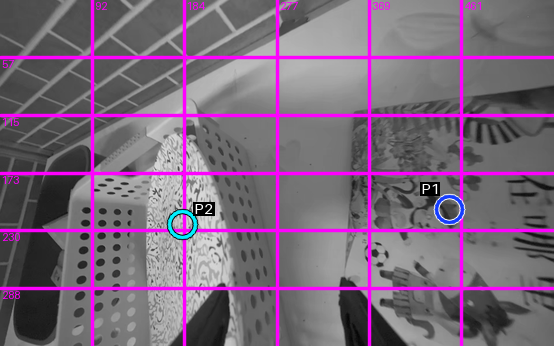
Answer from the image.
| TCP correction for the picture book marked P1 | Right by 12.3 centimeters, up by 0.6 centimeters. |
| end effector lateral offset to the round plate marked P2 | Left by 8.7 centimeters. |
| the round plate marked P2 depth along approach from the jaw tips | 7.4 centimeters. |
